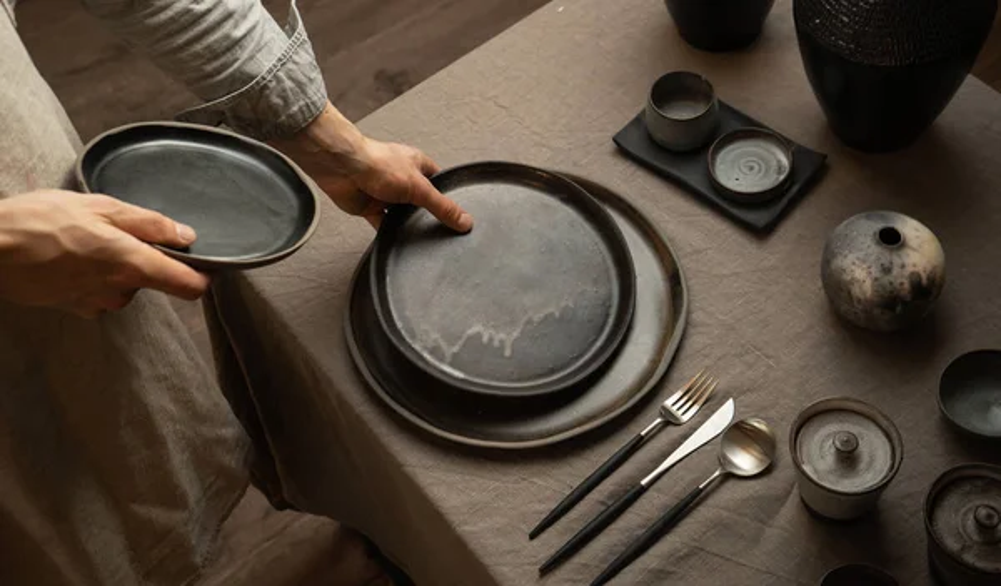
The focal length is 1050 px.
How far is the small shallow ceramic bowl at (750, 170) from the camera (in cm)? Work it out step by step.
Edge pixels: (707, 165), (793, 165)
Real size: about 8.9 cm
Apparent size = 793 - 707 = 86 px
Depth = focal length * real size / apparent size = 1050 * 8.9 / 86 = 108.7 cm
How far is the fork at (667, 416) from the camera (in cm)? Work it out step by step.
Edge pixels: (528, 533), (715, 378)
Real size: about 21.4 cm
Apparent size = sqrt((715 - 528)^2 + (533 - 378)^2) = 243 px
Depth = focal length * real size / apparent size = 1050 * 21.4 / 243 = 92.5 cm
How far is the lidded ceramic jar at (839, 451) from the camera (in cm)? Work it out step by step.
Edge pixels: (845, 397), (845, 520)
Real size: about 10.0 cm
Apparent size = 520 - 397 = 123 px
Depth = focal length * real size / apparent size = 1050 * 10.0 / 123 = 85.4 cm
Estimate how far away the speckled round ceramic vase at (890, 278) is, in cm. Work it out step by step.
Edge pixels: (820, 270), (944, 270)
Real size: about 10.8 cm
Apparent size = 944 - 820 = 124 px
Depth = focal length * real size / apparent size = 1050 * 10.8 / 124 = 91.5 cm
